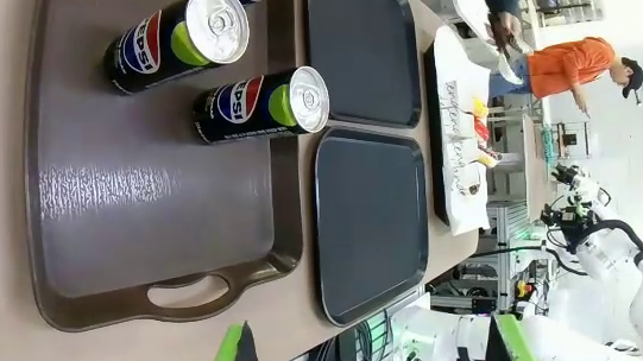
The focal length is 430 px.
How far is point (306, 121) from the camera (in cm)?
31.5
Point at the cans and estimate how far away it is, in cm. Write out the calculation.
Pixel: (262, 105)
Opposite edges: (258, 78), (264, 136)
Size in pixels = √((264 − 258)² + (136 − 78)²) = 58 px
Physical size ≈ 4.6 cm
Depth = focal length × physical size / size in pixels = 430 × 4.6 / 58 = 34.1 cm
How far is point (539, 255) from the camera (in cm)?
267.8
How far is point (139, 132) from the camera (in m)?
0.319
